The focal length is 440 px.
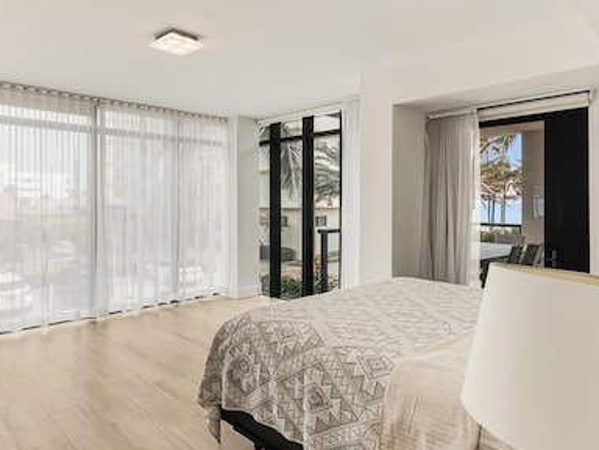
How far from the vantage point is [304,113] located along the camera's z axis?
554cm

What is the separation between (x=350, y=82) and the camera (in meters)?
4.30

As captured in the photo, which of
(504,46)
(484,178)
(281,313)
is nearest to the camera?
(281,313)

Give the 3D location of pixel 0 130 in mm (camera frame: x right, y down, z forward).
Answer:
(-2946, -933, 4133)

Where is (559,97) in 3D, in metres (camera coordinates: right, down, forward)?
(2.01, -1.00, 3.49)

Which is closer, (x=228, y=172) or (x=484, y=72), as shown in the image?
(x=484, y=72)

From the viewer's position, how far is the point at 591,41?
2808 mm

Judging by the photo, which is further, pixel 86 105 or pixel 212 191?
pixel 212 191

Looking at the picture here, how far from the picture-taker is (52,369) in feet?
11.5

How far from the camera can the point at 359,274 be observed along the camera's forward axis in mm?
4305

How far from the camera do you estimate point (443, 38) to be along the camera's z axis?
125 inches

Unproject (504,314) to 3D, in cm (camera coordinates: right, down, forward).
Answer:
(35, 15, 79)

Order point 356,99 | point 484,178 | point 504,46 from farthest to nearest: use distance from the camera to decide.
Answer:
point 356,99 → point 484,178 → point 504,46

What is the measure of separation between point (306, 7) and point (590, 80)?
2088mm

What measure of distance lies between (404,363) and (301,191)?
4248 mm

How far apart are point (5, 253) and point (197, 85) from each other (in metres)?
2.53

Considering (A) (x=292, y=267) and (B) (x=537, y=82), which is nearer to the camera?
(B) (x=537, y=82)

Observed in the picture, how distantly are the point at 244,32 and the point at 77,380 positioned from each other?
285 cm

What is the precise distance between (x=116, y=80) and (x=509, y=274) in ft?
13.9

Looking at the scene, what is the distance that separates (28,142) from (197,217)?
217 cm

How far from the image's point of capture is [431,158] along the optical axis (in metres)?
4.28

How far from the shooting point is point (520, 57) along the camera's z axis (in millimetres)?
3099

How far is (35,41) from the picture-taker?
9.99ft
